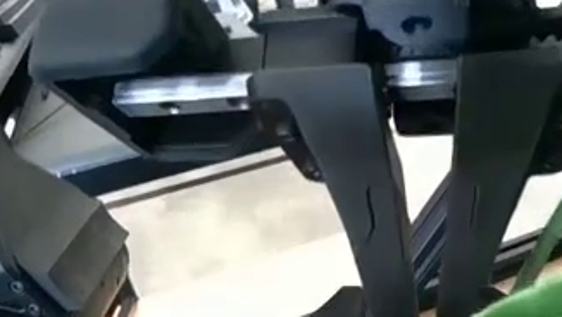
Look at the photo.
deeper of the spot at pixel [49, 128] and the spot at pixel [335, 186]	The spot at pixel [49, 128].
